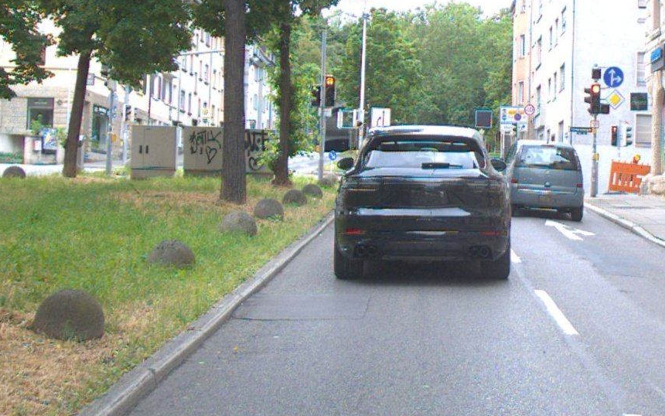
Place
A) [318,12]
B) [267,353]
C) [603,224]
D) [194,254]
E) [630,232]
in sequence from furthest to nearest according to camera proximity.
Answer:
[318,12] > [603,224] > [630,232] > [194,254] > [267,353]

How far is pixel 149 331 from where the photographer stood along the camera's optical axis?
9285 mm

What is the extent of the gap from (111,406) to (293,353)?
2.47m

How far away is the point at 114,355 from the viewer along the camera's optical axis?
8.53 m

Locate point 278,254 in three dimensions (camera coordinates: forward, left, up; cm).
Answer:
(1579, 66, -54)

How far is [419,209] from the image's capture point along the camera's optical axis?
13.1m

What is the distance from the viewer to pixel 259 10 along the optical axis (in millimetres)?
24576

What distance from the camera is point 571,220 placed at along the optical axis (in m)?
25.6

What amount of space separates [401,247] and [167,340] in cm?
432

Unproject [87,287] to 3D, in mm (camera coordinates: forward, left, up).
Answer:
(10735, 2018, -621)

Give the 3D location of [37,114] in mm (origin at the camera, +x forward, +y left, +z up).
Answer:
(75578, 17204, 5322)

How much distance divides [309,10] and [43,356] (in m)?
20.3

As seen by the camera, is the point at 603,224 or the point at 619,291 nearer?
the point at 619,291

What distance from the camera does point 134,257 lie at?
1342 centimetres

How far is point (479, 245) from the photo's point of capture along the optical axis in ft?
43.0

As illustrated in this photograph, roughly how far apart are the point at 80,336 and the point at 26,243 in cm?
397

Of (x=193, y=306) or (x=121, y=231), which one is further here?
(x=121, y=231)

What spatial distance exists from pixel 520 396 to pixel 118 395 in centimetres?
235

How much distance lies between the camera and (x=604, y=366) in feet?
28.4

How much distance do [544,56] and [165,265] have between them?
59.2m

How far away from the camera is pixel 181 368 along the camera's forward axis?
28.3 ft

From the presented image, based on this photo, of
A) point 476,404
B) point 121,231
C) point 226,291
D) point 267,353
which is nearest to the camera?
point 476,404

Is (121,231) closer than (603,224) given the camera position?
Yes
